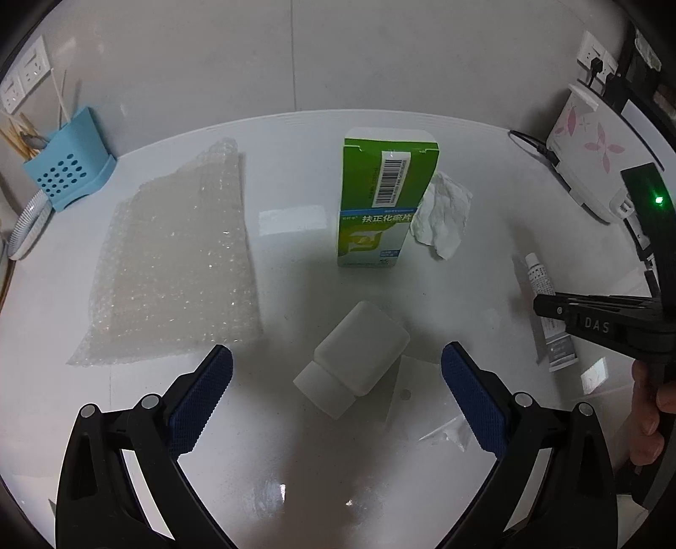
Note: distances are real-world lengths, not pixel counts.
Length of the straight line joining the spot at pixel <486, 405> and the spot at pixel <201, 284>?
Approx. 21.2 centimetres

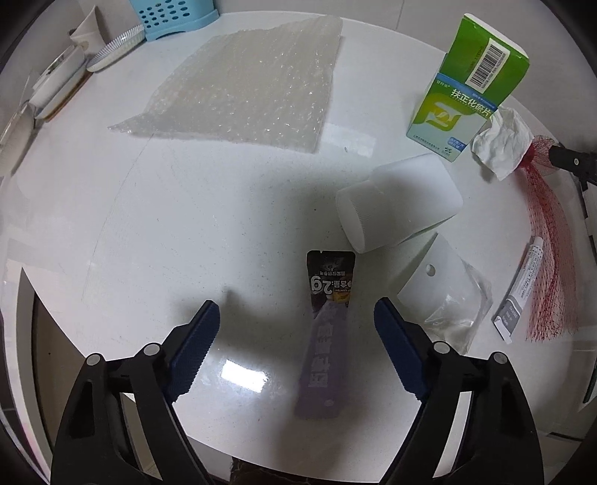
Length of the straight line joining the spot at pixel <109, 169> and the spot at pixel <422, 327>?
Approx. 29.1 centimetres

